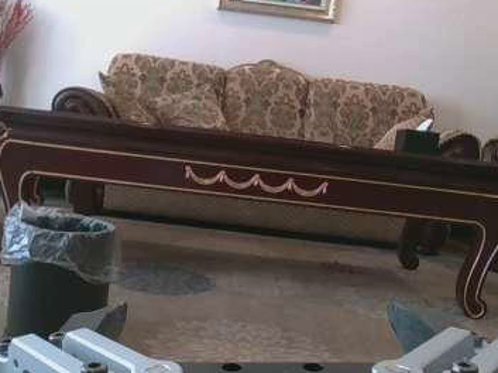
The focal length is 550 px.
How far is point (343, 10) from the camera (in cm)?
375.8
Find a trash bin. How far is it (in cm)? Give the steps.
Position in the image: (61, 253)
Endpoints: (11, 269), (117, 269)
Span in the image = 117 - 11 = 106 px
Actual span: about 22.0 cm
Depth = focal length * actual span / span in the image = 550 * 22.0 / 106 = 114.2 cm
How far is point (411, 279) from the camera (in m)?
2.296
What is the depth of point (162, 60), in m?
3.521
